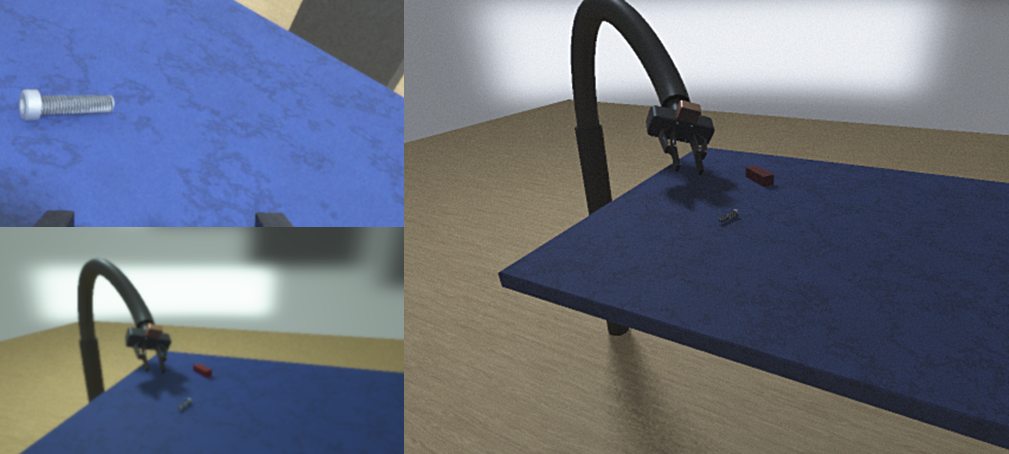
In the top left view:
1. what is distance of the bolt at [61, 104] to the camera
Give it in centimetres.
The camera is 24.6 centimetres from the bolt at [61, 104].
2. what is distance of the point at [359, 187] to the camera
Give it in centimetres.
The camera is 29.7 centimetres from the point at [359, 187].
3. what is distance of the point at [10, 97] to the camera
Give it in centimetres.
The camera is 25.3 centimetres from the point at [10, 97].
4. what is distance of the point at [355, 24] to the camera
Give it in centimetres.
The camera is 227.0 centimetres from the point at [355, 24].
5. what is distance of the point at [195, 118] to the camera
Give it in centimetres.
The camera is 29.9 centimetres from the point at [195, 118].
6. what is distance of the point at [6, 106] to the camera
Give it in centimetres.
The camera is 24.6 centimetres from the point at [6, 106].
